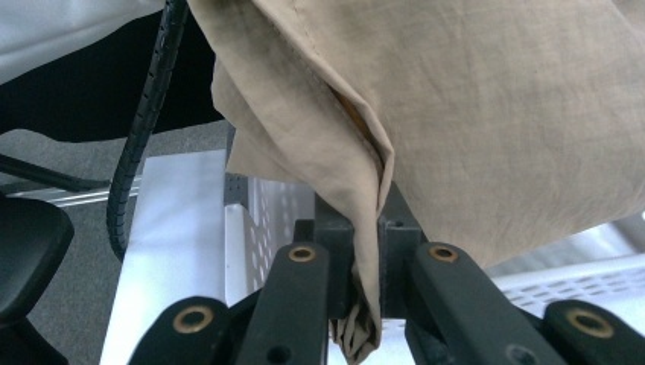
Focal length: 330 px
Prompt: What is the depth value of the point at 578,256? Spell it out.
Response: Two hundred thirty-four millimetres.

Prompt: I'd like the distance from the camera to the point at 216,286. Spell it out.
Response: Two hundred twenty-eight millimetres.

Prompt: How far does the camera sit from the point at 426,177? Spell it out.
Response: One hundred forty-one millimetres.

Prompt: Estimate how far the point at 216,286 lies from the point at 560,72 in the physical scene. Spell it out.
Response: Two hundred twenty-nine millimetres.

Prompt: Which is nearer to the camera, would you say: the point at 145,286 or the point at 93,151?
Response: The point at 145,286.

Prompt: How far is the point at 560,72 from where the picture was taken? Spell it out.
Response: One hundred thirty-nine millimetres.

Prompt: I need to know: is the point at 221,193 over 400 millimetres from the camera? Reply YES or NO.
Response: NO.

